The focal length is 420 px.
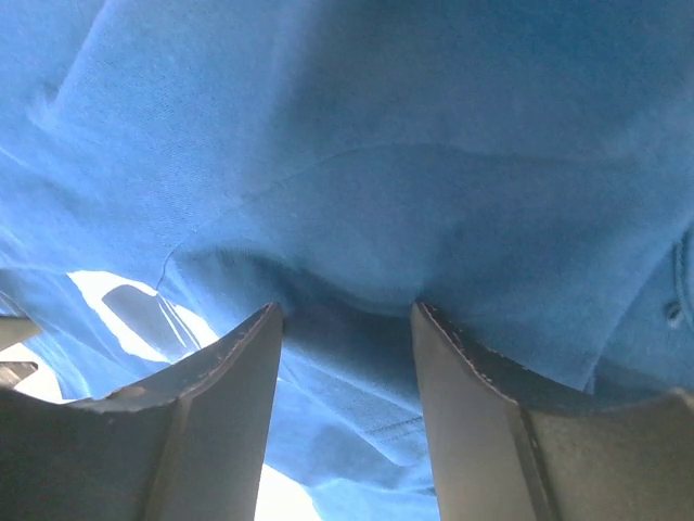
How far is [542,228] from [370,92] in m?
0.053

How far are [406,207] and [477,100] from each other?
0.033m

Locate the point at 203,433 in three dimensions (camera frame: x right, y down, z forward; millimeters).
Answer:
(-24, 28, 70)

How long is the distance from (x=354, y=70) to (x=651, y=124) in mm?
63

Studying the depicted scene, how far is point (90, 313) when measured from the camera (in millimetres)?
278

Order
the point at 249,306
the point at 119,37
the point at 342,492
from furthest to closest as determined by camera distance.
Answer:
the point at 342,492, the point at 249,306, the point at 119,37

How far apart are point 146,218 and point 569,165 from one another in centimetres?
15.1

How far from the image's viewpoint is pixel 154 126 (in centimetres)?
13.9

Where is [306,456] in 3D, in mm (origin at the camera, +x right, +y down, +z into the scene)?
(-22, 98, 217)

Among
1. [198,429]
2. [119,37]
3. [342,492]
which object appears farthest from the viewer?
[342,492]

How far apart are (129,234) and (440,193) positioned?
5.54 inches

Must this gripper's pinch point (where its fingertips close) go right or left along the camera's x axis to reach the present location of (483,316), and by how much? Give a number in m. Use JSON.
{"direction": "right", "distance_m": 0.040}

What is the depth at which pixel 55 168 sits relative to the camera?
18.2 centimetres

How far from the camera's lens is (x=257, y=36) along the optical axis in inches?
4.12

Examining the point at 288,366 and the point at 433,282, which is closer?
the point at 433,282

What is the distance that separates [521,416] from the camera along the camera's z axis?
0.185 feet

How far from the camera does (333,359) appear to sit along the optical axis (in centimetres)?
15.5

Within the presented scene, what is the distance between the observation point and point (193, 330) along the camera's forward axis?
0.216 meters

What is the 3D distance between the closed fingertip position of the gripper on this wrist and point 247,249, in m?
0.042

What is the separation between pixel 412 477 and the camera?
184mm

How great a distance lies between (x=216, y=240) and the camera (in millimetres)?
157

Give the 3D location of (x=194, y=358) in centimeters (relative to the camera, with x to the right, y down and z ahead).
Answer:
(-3.4, 2.0, 9.3)

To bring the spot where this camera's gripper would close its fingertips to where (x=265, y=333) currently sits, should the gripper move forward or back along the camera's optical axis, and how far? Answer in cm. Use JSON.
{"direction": "back", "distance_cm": 3.1}

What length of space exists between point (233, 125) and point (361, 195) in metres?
0.044

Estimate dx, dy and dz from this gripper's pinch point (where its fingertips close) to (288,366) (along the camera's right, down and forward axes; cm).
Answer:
(-2.3, 2.3, 2.3)

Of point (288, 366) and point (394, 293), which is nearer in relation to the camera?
point (394, 293)

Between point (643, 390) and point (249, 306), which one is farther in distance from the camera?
point (249, 306)
